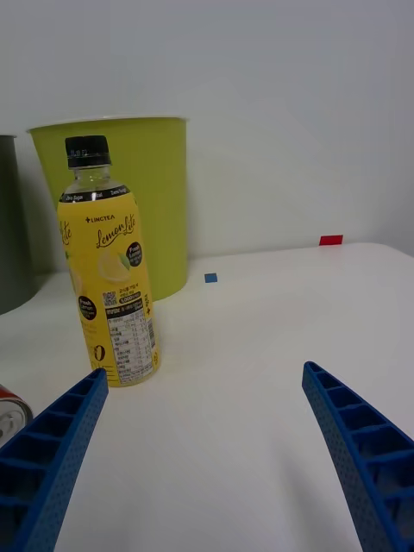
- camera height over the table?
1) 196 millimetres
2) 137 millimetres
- 1
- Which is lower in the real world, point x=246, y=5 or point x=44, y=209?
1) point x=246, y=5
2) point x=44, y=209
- 2
